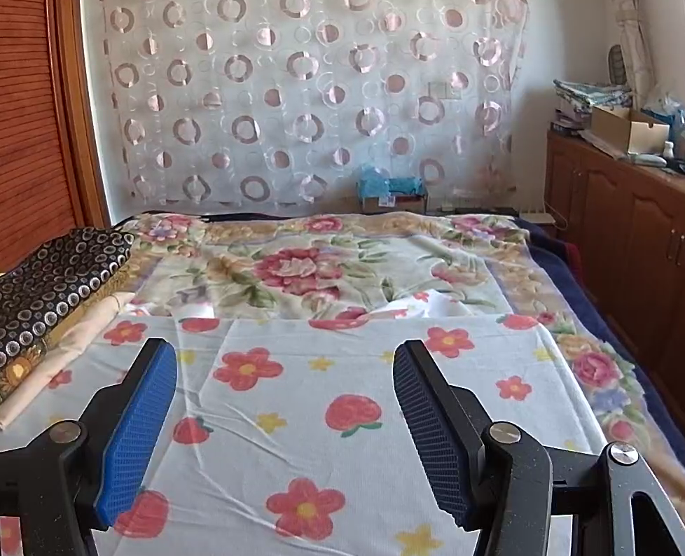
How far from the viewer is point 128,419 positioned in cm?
7.7

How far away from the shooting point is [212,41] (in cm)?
181.5

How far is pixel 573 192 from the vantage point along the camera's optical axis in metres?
1.795

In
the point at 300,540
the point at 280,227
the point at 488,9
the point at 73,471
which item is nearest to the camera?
the point at 73,471

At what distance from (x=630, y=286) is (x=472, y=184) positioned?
3.254 feet

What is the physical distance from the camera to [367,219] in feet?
4.897

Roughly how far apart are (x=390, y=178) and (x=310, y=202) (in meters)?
0.425

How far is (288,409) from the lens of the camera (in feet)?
1.189

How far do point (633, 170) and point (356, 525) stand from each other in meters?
1.585

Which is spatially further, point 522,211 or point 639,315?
point 522,211

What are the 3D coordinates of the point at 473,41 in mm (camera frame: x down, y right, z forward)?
(-1103, 661, 1783)

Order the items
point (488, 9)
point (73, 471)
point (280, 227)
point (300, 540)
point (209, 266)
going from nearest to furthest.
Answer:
1. point (73, 471)
2. point (300, 540)
3. point (209, 266)
4. point (280, 227)
5. point (488, 9)

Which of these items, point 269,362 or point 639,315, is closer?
point 269,362

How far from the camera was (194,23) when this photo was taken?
1769 mm

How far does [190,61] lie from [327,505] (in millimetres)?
2133

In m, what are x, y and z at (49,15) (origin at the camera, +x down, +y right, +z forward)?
(-0.822, -0.905, 0.937)

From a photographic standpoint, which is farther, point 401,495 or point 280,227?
point 280,227

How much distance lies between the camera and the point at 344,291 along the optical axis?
107.0 cm

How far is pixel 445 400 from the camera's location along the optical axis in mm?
88

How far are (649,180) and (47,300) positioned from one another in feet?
5.440

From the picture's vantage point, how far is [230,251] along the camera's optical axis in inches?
50.79

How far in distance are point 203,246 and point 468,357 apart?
42.28 inches

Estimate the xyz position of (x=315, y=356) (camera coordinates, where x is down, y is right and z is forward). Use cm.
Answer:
(7.9, -2.6, 42.9)
